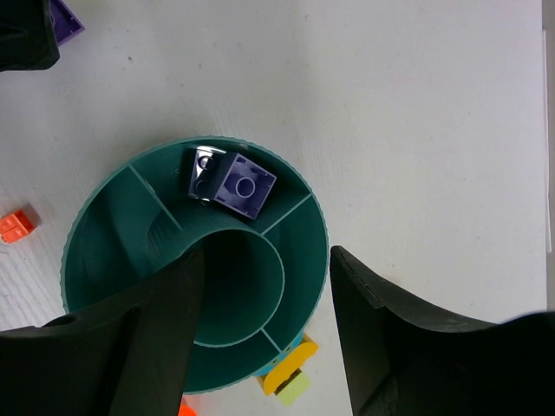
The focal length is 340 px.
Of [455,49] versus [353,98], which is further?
[455,49]

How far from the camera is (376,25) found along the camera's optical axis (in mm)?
315

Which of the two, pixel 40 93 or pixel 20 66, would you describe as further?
pixel 40 93

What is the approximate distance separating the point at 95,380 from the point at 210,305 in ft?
0.49

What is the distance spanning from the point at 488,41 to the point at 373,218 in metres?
0.24

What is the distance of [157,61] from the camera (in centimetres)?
24.4

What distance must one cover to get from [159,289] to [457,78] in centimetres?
39.3

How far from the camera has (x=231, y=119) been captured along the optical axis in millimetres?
274

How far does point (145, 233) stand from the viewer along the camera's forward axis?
0.24m

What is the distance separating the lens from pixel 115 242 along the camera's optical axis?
0.23 metres

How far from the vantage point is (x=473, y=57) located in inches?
14.78

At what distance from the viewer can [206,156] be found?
20.6 cm

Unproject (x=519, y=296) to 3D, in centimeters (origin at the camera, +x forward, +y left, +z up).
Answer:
(50.0, -35.5, -12.8)

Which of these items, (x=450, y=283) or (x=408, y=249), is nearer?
(x=408, y=249)

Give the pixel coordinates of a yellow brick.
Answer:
(290, 364)

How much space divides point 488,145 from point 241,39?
323mm

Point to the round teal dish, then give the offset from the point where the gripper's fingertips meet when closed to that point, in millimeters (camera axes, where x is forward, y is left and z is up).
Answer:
(95, 217), offset (62, 108, 15)

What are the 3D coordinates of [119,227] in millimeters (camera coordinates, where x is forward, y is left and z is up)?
(227, 106, -11)

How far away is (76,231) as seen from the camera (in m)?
0.17
